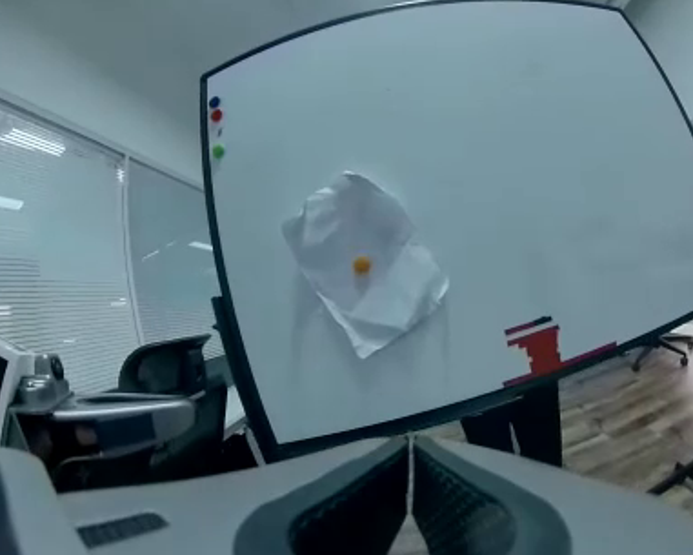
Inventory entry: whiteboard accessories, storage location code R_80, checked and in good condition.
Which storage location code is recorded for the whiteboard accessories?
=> The recorded storage location code is R_80.
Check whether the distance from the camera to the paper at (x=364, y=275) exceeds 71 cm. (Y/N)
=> N
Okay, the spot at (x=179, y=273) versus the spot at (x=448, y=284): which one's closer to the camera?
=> The spot at (x=448, y=284)
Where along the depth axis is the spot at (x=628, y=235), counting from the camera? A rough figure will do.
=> 36 cm
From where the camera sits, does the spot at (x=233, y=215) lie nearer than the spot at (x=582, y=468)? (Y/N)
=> Y
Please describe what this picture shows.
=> The picture shows an office with a whiteboard to which a creased sheet is fixed by a round fastener, with chairs and windows with blinds behind it and a dark gripper in the foreground.
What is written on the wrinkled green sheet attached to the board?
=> The sheet is white, and no writing is visible on it.
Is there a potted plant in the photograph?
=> No, there is not.
